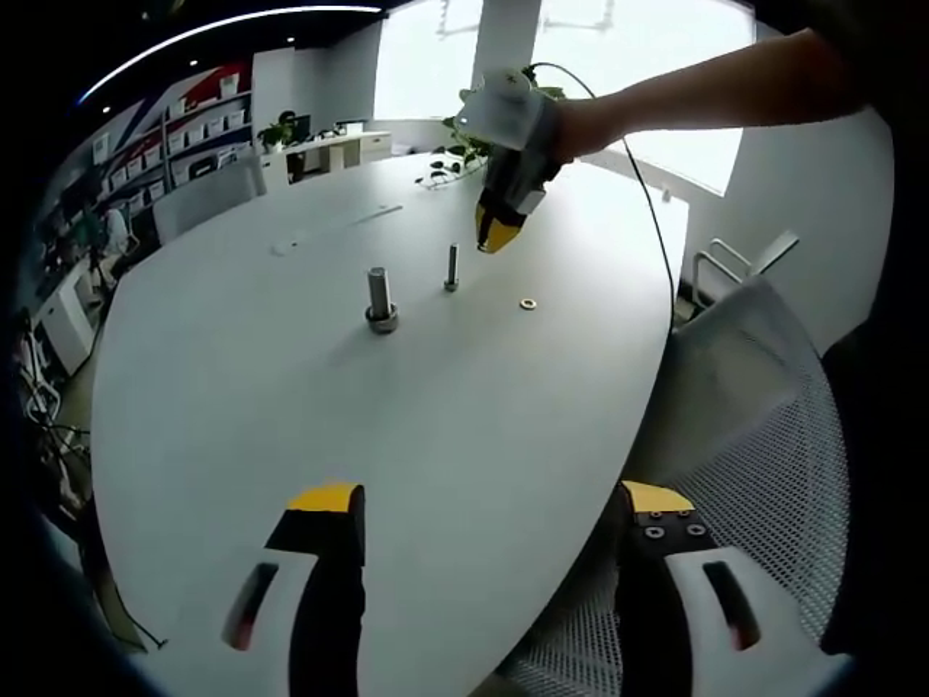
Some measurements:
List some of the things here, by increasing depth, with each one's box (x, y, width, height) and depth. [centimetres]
1. white desk: [91, 155, 580, 542]; 31.9 cm
2. green potted plant: [257, 123, 35, 31]; 190.0 cm

